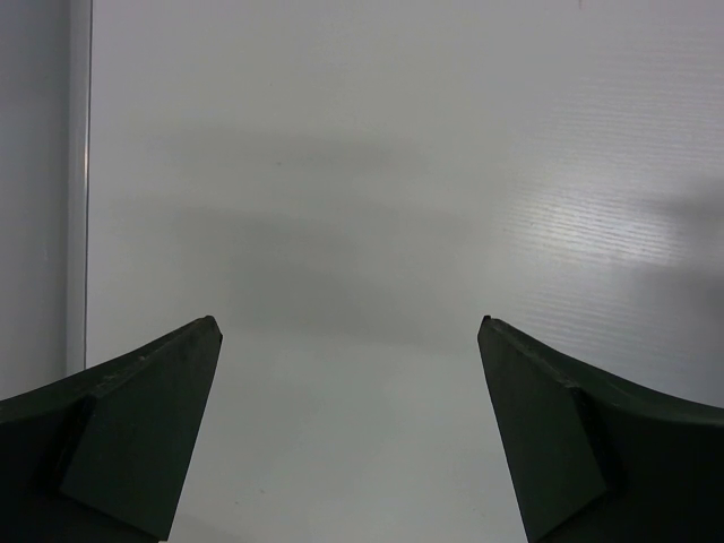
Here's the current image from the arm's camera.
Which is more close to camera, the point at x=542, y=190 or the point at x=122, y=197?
the point at x=542, y=190
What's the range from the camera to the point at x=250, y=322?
33.3 centimeters
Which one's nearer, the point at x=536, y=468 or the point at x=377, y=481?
the point at x=536, y=468
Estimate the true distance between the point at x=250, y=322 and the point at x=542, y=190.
22.4 centimeters
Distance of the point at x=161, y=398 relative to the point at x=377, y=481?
26.1 centimeters
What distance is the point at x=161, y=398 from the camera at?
10.7 centimeters
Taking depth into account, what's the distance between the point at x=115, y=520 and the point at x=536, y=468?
9.0 centimeters
